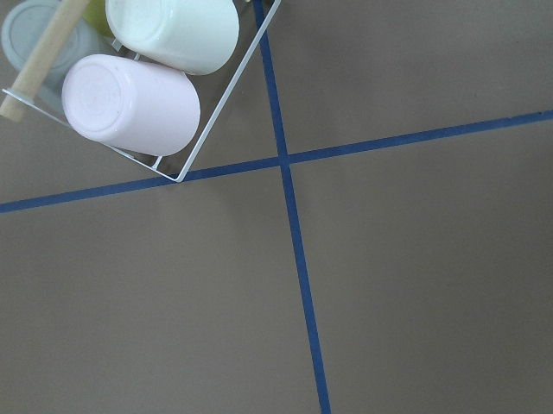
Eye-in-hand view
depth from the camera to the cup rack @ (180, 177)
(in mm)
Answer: 417
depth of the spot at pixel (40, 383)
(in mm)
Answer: 422
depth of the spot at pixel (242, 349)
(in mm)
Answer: 412
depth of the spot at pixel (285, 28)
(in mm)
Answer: 430
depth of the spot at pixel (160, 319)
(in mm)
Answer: 418
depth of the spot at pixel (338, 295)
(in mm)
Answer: 410
